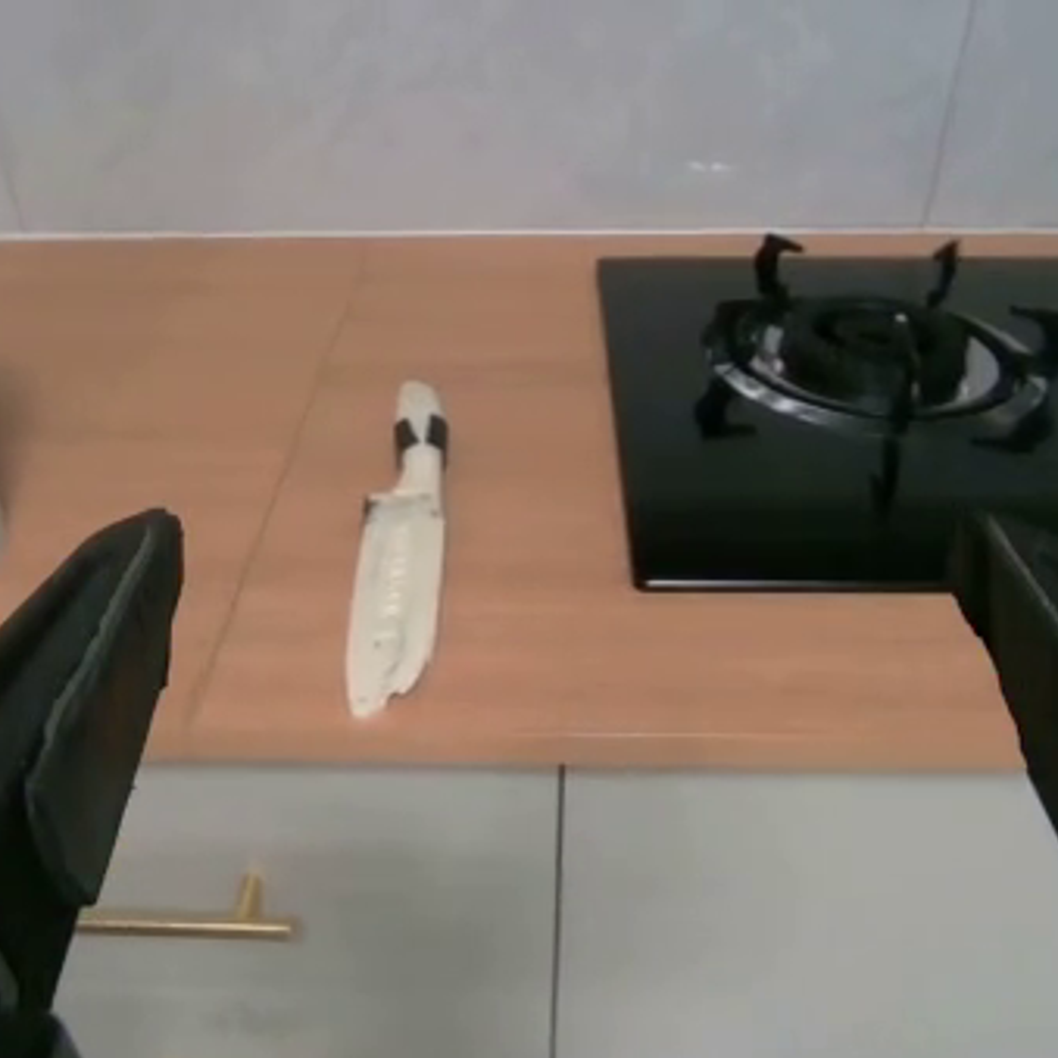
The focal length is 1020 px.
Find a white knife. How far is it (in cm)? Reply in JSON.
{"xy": [401, 557], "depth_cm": 48.2}
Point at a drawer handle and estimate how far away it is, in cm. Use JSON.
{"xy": [132, 922], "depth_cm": 54.8}
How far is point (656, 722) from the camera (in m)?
0.429
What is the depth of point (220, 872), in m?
0.537
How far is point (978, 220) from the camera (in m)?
0.890
